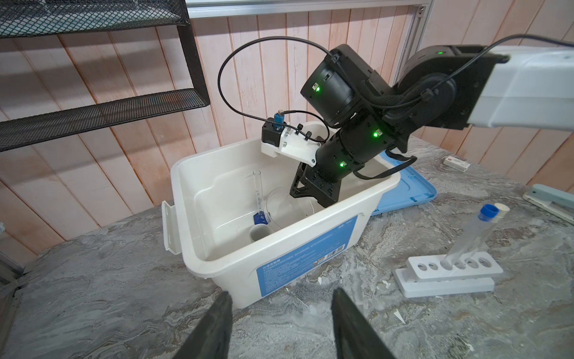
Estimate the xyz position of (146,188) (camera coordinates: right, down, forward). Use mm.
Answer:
(-347, 21, 487)

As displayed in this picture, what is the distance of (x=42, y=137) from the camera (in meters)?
0.248

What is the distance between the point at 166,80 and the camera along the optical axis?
416 millimetres

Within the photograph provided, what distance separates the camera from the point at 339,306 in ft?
0.266

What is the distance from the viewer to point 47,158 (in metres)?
0.365

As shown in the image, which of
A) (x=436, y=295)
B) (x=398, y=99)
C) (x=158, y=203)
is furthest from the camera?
(x=158, y=203)

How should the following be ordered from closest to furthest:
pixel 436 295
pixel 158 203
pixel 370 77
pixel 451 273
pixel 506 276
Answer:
pixel 370 77 < pixel 451 273 < pixel 436 295 < pixel 506 276 < pixel 158 203

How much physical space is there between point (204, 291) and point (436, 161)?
28.26 inches

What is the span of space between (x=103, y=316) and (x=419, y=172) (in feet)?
2.597

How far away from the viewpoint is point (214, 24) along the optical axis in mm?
418

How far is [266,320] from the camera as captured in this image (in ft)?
1.057

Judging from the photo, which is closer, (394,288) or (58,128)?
(58,128)

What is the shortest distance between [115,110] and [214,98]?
213mm

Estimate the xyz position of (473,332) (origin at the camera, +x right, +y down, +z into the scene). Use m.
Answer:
(0.284, 0.218, 0.309)

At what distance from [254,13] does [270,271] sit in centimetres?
44.8

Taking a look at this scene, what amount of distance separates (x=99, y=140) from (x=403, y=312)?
2.090ft

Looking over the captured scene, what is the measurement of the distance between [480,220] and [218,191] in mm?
431

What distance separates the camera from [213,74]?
1.500 ft

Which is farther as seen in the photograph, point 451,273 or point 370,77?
point 451,273

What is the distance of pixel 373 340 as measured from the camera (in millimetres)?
63

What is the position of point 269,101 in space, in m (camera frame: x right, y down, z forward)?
(-0.050, -0.202, 0.562)

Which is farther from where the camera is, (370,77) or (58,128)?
(58,128)

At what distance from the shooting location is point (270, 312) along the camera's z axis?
0.331 meters
